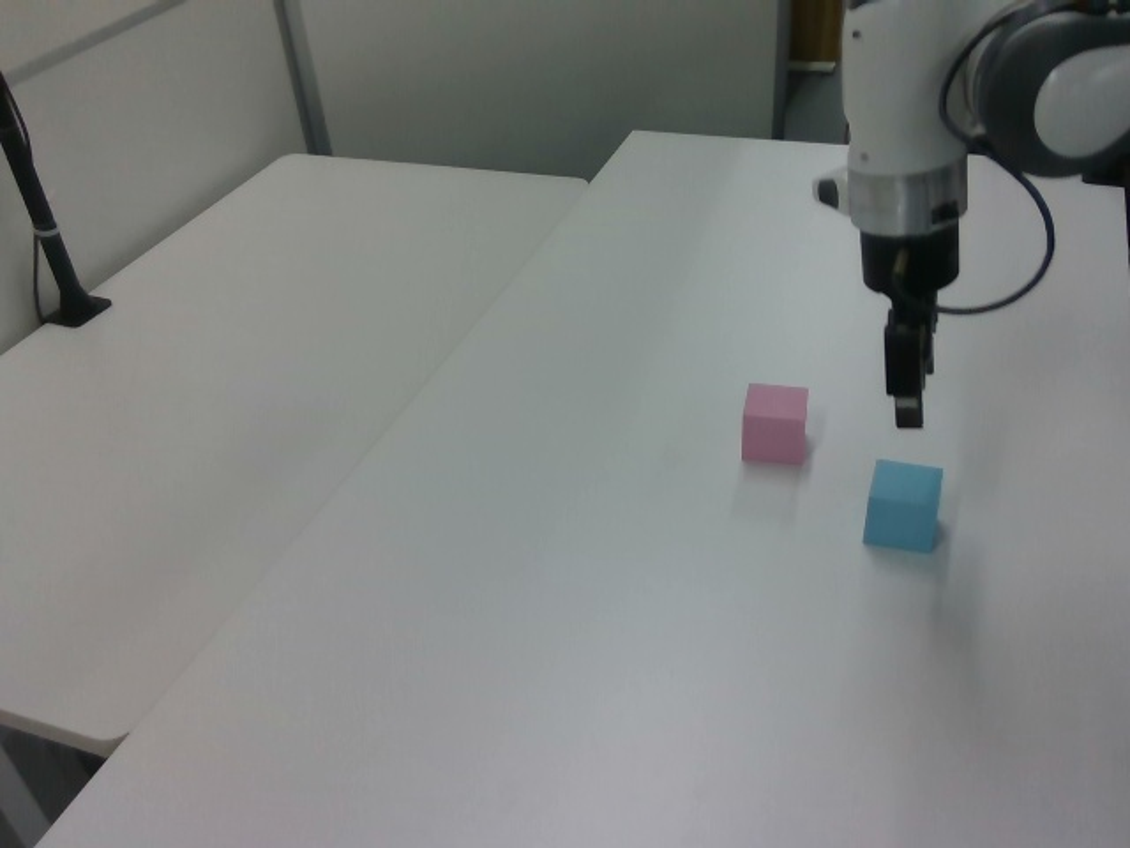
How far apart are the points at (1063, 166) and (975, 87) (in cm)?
8.9
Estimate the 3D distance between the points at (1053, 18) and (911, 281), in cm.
21.2
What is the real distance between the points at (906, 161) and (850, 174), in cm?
5.1
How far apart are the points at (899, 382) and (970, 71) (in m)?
0.239
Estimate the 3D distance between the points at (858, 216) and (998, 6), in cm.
17.2
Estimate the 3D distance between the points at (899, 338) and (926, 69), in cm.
20.0
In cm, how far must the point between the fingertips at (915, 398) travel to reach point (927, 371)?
4.4
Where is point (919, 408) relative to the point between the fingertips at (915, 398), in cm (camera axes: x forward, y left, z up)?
-5.2, 1.4, -1.0
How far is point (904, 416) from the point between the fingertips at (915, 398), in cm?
5.9
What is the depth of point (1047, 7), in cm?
73.3
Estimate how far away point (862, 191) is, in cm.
82.1
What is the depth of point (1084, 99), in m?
0.673
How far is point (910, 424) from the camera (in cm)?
88.8
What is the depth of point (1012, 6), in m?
0.755
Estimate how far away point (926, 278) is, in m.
0.840
